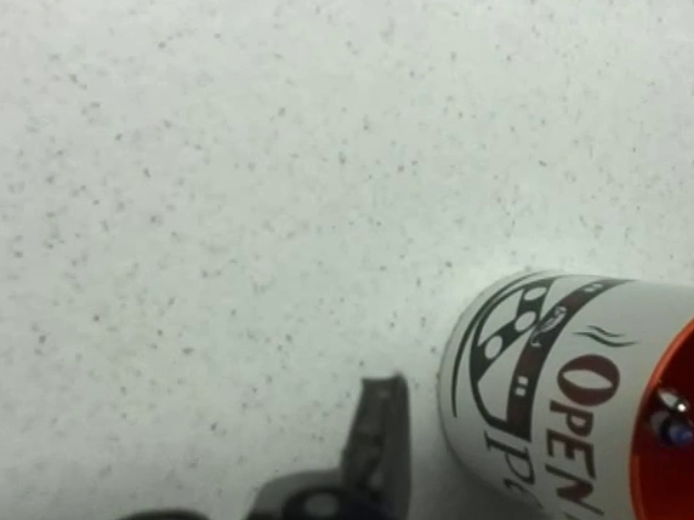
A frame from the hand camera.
the pen near [678, 430] distance from viewpoint - 19.5 cm
measured distance pixel [186, 213] to the pen near [678, 430] - 14.6 cm
lens-to-pixel [186, 213] distance - 25.9 cm
